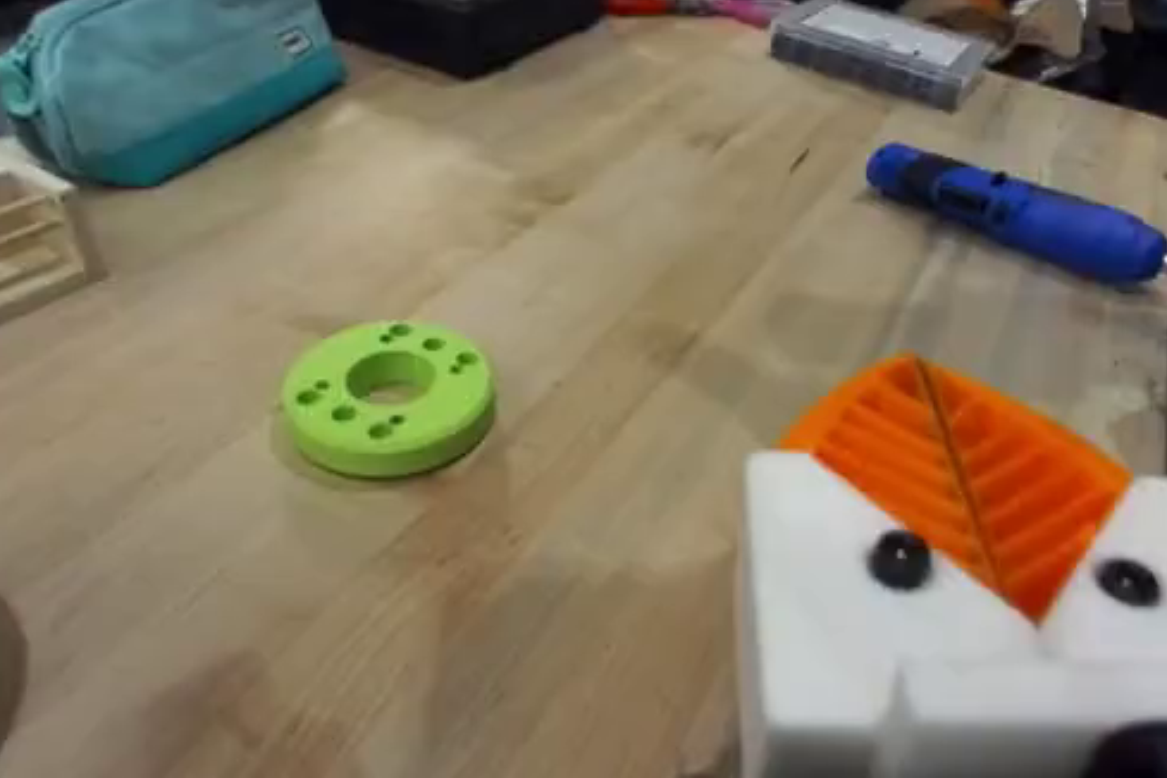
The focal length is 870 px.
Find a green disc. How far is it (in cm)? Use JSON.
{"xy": [387, 397], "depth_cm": 40.2}
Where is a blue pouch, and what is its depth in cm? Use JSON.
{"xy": [180, 53], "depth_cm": 53.0}
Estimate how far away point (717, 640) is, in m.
0.326
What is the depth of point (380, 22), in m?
0.705
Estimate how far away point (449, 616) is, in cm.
31.9
